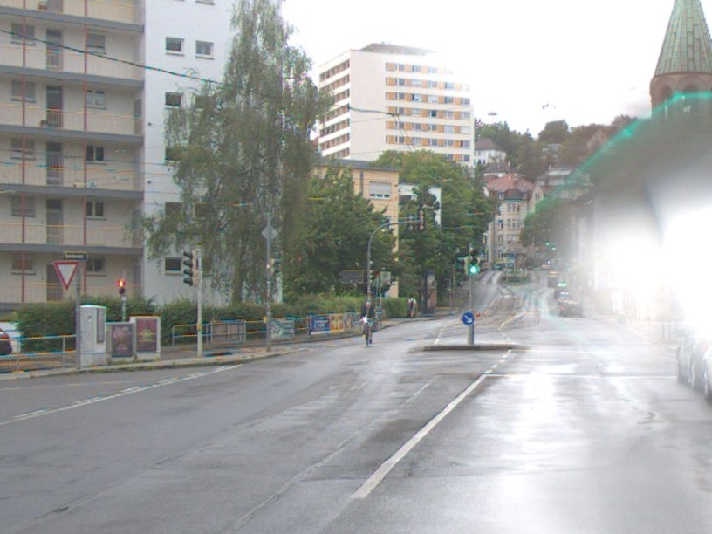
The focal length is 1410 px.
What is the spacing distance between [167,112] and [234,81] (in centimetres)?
477

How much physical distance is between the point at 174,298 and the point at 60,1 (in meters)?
15.3

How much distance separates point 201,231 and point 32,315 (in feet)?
33.7

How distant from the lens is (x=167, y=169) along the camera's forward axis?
76050mm

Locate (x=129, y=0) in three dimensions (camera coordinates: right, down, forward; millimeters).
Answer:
(-11774, -13344, 77116)

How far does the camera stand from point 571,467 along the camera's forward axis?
46.9 feet

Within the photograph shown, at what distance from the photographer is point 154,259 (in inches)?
2847

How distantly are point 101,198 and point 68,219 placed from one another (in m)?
2.12

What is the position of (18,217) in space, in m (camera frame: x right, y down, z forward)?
(-16.73, -2.33, 74.03)

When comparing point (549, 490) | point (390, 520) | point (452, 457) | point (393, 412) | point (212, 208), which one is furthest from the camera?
point (212, 208)

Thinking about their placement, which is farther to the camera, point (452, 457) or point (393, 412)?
point (393, 412)

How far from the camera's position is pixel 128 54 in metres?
77.0

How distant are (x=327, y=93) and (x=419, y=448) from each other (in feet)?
187

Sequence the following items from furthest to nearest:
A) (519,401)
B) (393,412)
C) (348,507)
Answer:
(519,401), (393,412), (348,507)

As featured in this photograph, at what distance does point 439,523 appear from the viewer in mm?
10966

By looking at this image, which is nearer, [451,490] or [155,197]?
[451,490]

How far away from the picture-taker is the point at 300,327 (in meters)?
72.4

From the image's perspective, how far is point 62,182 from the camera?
75.3m

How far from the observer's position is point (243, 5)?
72744 mm

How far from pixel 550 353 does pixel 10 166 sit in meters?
38.2

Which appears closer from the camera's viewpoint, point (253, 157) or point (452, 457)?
point (452, 457)

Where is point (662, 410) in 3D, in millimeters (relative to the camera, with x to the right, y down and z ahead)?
(4793, 2149, 21723)

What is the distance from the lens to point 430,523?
1082 cm
